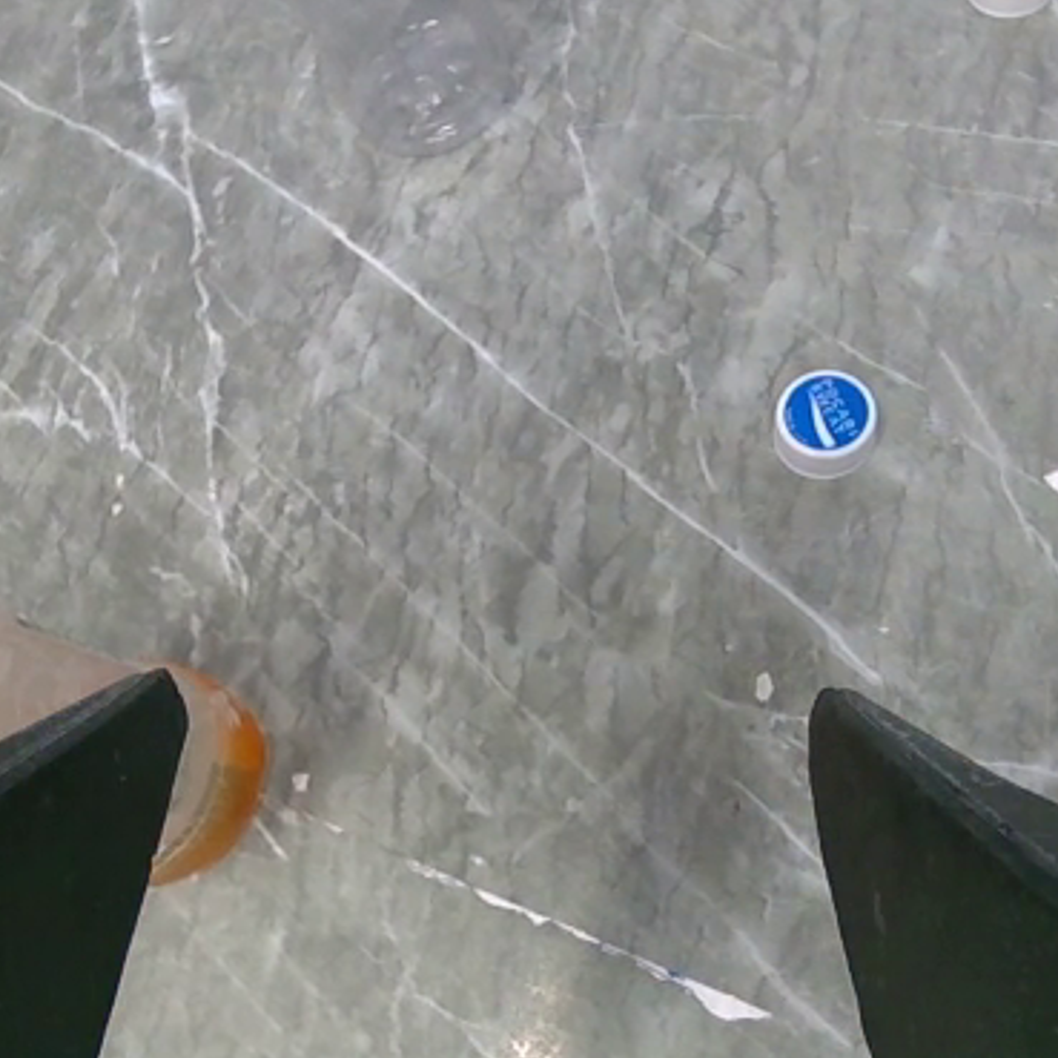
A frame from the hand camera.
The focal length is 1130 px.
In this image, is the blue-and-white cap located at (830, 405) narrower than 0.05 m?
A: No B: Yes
B
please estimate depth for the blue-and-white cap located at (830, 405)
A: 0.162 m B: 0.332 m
B
